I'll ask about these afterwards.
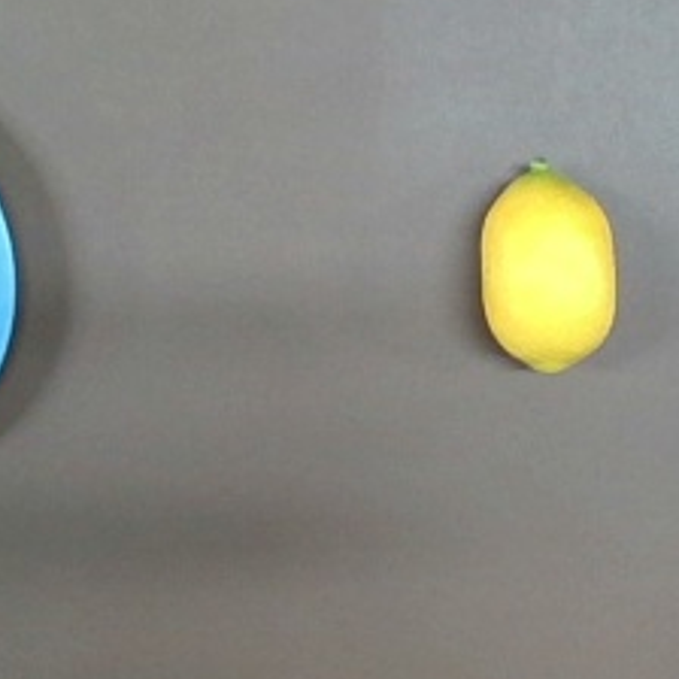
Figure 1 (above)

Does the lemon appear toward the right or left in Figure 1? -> right
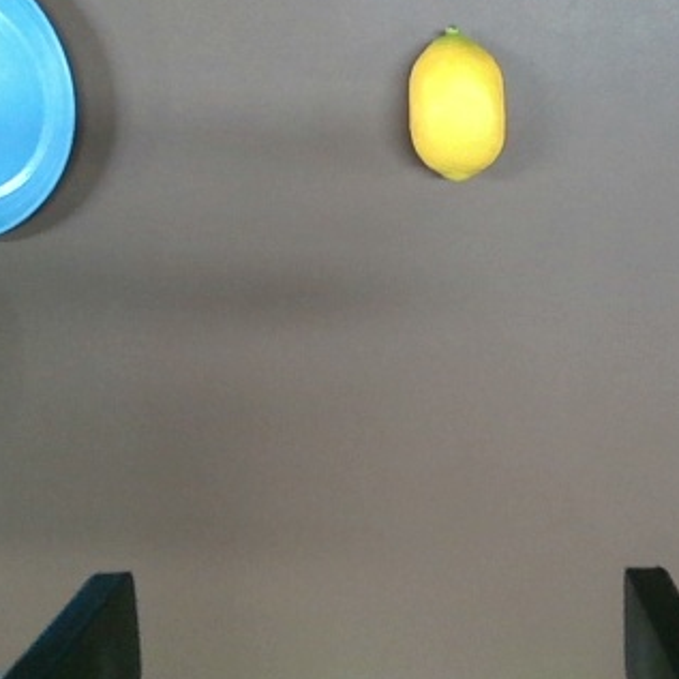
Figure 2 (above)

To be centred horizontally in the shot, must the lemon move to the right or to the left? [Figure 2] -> left
